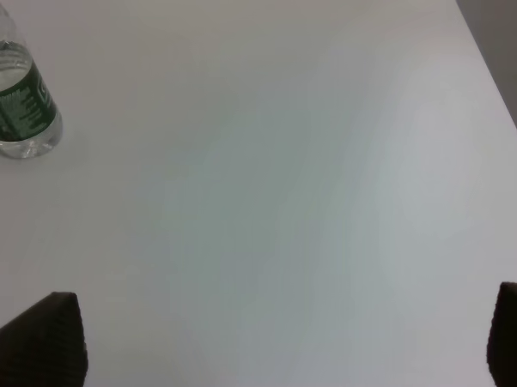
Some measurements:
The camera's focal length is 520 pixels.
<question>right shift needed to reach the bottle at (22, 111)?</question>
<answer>No.</answer>
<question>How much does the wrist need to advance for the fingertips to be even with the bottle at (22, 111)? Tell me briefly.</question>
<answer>It's 11.9 inches.</answer>
